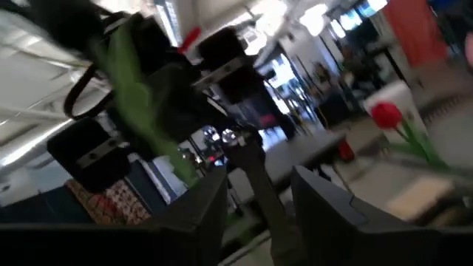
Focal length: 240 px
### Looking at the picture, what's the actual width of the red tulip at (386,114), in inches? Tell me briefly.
The red tulip at (386,114) is approximately 1.5 inches in width.

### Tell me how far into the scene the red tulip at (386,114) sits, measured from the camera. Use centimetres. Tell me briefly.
The distance between the lens and the red tulip at (386,114) is 32.5 centimetres.

